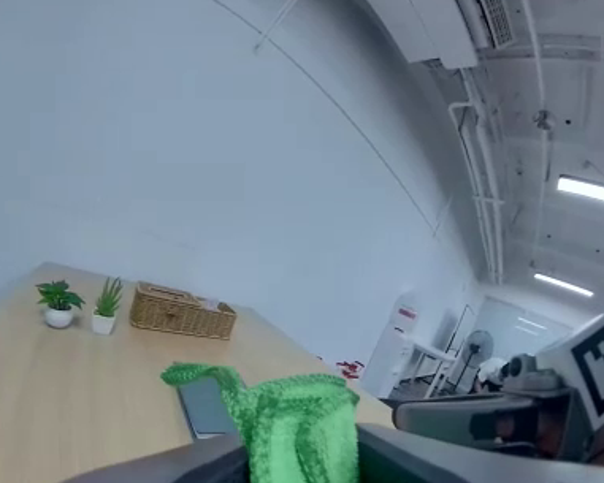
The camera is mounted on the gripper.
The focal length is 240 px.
Q1. Compute the depth of the surface at (347, 271) in camera coordinates.
A1. approx. 73.8 in

Q2. Depth of the surface at (425, 418) from the viewer?
A2. approx. 5.2 in

Q3. Work out whether the surface at (482, 298) or the surface at (314, 425) is the more distant one.
A3. the surface at (482, 298)

Q4. If I'm looking through this camera, how far away is the surface at (282, 241)?
A4. approx. 57.8 in

Q5. What distance is the surface at (168, 303) from the camera at?
A5. approx. 23.4 in

Q6. Would you say the surface at (124, 225) sits under 70 in away from the camera? Reply YES or NO.
A6. YES

